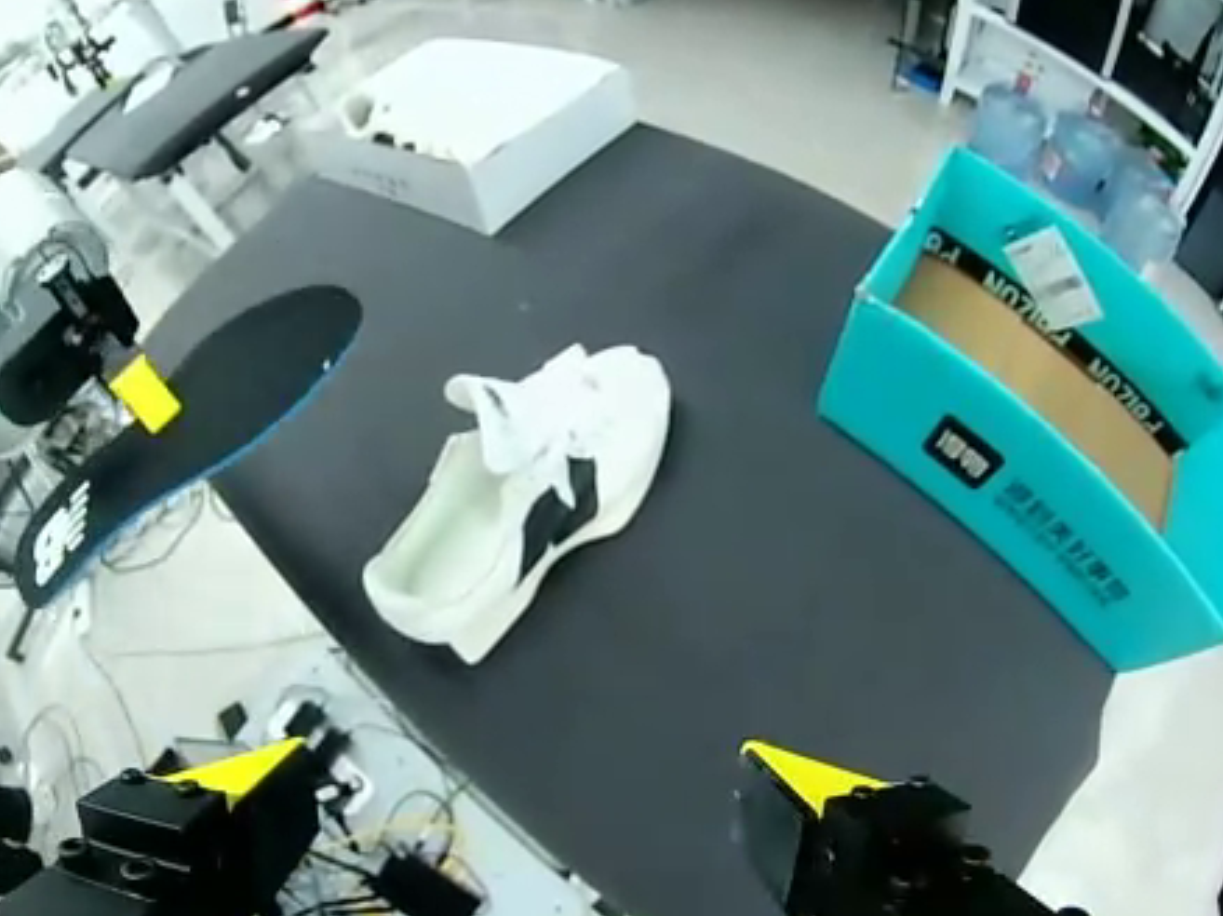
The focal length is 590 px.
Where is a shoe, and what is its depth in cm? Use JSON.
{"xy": [509, 487], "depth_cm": 38.0}
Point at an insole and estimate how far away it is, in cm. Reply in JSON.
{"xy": [252, 378], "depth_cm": 28.4}
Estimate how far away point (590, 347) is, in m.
0.528
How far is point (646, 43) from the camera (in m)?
2.028
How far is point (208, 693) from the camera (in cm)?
135.5
